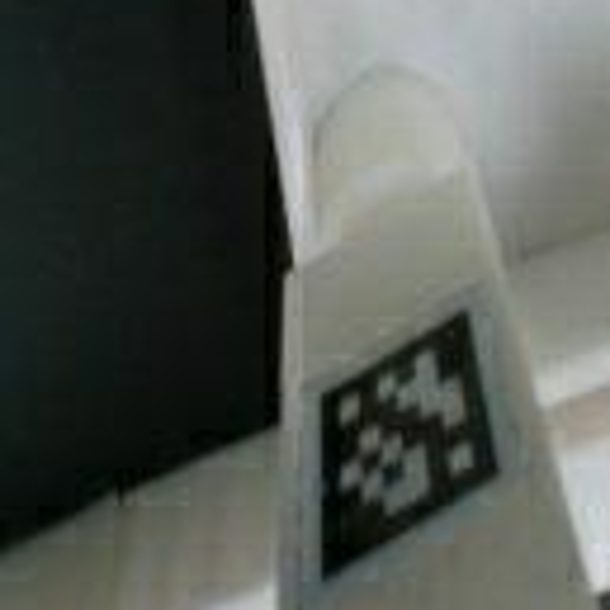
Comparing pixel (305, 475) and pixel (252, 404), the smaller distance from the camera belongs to pixel (305, 475).
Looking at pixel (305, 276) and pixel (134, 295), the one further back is pixel (134, 295).
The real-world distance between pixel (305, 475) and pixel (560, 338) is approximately 6.5 centimetres.
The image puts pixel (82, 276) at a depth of 15.3 centimetres.
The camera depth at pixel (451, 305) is 9.7 centimetres.
